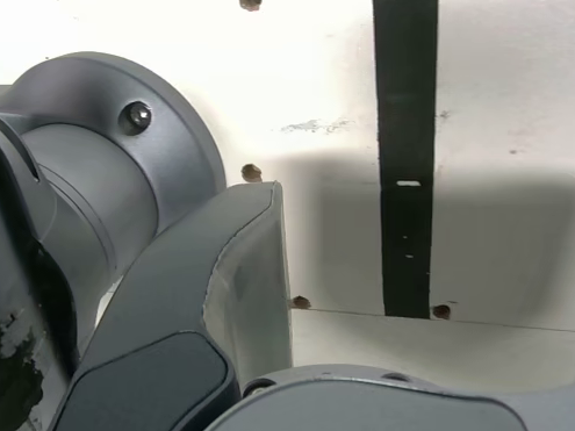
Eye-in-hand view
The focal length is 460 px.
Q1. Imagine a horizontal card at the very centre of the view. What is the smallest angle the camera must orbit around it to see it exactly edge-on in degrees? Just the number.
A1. 56

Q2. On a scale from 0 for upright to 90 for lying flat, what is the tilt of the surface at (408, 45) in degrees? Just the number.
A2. 90

